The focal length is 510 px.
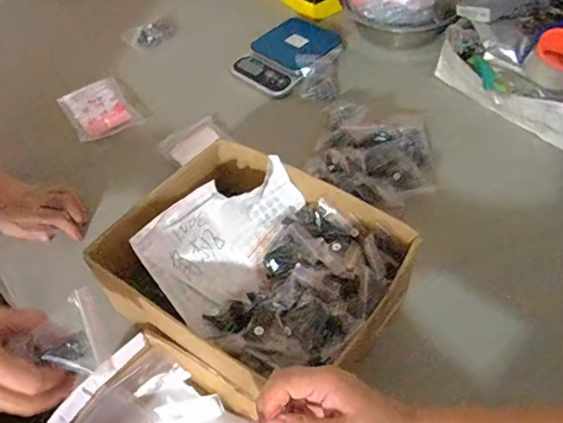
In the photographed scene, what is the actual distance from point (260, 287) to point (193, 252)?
0.313 feet

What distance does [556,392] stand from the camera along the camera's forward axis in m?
0.67

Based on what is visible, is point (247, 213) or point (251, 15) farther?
point (251, 15)

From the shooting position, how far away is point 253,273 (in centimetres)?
64.5

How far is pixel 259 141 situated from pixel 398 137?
1.054ft

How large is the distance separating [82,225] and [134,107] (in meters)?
0.30

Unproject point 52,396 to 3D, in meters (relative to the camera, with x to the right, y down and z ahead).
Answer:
(-0.194, 0.156, 0.426)

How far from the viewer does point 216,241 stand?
2.128ft

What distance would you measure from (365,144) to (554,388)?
0.45 meters

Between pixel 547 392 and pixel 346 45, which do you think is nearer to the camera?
pixel 547 392

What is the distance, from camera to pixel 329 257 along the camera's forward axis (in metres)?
0.61

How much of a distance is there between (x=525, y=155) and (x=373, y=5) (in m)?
0.44

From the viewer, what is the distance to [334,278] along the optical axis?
0.59 meters

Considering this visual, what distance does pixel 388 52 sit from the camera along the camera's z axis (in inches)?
42.87

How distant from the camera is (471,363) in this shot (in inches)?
27.66

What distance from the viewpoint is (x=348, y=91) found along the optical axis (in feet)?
3.27

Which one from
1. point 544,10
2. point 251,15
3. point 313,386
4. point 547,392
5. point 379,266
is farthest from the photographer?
point 251,15

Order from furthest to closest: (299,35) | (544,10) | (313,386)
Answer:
(299,35) > (544,10) > (313,386)

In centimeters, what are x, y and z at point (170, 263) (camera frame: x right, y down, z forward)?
(-13.6, 6.4, 61.9)

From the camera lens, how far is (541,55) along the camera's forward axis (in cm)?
78.7

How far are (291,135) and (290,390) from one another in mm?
709

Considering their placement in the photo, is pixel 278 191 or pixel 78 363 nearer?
pixel 78 363

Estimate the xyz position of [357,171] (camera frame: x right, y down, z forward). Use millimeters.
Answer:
(117, -62, 786)
